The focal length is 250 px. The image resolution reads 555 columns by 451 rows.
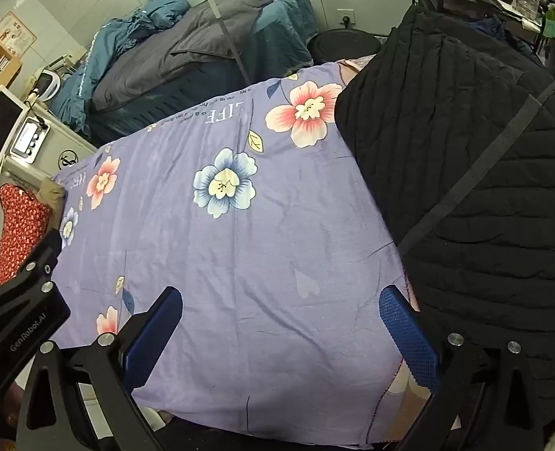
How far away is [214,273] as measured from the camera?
374 mm

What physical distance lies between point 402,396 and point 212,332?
0.945ft

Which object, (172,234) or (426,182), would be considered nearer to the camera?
(426,182)

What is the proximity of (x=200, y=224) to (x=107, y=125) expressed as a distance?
4.531 feet

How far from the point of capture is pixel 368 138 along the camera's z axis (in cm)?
27.8

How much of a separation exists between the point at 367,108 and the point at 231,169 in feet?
0.828

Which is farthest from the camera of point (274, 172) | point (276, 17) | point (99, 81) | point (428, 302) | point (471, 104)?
point (99, 81)

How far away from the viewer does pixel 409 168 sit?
228 millimetres

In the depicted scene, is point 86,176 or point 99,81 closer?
point 86,176

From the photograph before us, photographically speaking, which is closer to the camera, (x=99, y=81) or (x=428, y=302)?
(x=428, y=302)

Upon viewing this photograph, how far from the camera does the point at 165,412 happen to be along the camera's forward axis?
0.320 metres

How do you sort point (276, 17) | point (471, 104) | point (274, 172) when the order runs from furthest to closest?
point (276, 17) → point (274, 172) → point (471, 104)

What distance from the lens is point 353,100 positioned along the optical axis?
0.286m

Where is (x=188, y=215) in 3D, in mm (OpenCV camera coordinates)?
(-162, -18, 427)

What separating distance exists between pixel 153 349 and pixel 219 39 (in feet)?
2.415

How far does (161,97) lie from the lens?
0.819 m

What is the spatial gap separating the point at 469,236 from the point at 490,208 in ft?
0.106

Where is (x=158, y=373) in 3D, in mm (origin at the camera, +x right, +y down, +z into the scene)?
(-212, 266, 341)

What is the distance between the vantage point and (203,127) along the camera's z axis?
0.487 meters

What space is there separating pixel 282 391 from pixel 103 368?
304 millimetres

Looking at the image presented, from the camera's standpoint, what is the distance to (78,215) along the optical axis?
0.609 m

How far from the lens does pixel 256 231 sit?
0.369 meters

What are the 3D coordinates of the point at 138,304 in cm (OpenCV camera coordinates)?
(-27.6, 15.9, 41.4)
